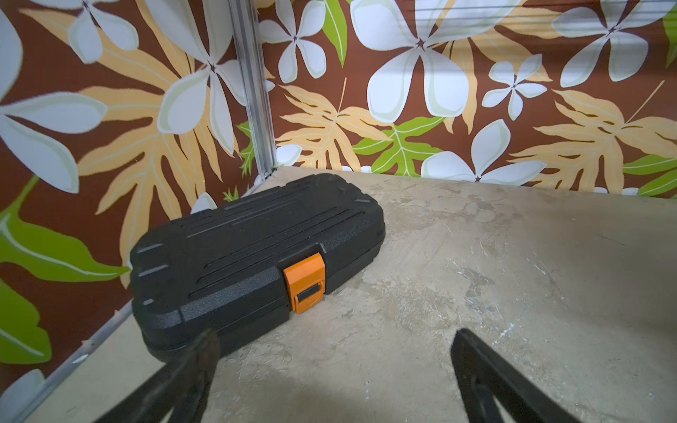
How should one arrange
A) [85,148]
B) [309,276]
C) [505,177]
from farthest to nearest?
[505,177] > [85,148] > [309,276]

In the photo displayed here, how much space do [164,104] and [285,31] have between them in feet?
0.859

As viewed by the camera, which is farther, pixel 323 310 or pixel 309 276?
pixel 323 310

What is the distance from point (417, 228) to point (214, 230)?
26.4cm

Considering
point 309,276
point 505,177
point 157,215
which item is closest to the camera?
point 309,276

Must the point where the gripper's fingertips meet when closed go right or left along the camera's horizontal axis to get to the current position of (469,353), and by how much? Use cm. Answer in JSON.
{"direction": "right", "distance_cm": 4.8}

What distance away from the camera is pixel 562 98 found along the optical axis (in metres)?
0.404

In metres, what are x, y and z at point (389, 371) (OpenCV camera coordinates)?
(0.043, 0.124, 0.194)

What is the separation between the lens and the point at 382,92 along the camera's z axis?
1.517ft

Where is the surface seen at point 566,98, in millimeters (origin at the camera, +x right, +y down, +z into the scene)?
(392, -177, 404)

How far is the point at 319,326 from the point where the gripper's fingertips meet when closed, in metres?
0.143

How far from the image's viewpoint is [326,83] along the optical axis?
477 mm

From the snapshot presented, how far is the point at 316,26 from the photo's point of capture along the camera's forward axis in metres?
0.433

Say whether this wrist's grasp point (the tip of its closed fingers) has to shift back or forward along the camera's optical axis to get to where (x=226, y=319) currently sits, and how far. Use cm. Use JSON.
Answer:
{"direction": "forward", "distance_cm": 8.7}

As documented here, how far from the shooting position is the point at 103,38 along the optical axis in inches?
9.56

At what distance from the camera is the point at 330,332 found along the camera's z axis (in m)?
0.222

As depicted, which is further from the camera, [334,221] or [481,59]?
[481,59]

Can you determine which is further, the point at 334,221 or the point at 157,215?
the point at 157,215

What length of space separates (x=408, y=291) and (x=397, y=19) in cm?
41.3

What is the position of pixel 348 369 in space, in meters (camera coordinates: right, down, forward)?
(0.009, 0.124, 0.196)

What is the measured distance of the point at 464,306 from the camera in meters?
0.241

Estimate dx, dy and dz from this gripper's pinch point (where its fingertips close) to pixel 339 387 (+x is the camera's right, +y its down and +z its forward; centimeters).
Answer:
(0.1, 8.0, 9.1)

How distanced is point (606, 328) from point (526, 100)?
1.165ft

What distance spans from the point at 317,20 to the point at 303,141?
214 mm

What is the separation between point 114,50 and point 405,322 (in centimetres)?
40.2

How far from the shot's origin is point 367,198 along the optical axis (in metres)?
0.287

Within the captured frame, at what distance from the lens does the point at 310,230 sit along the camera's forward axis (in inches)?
9.29
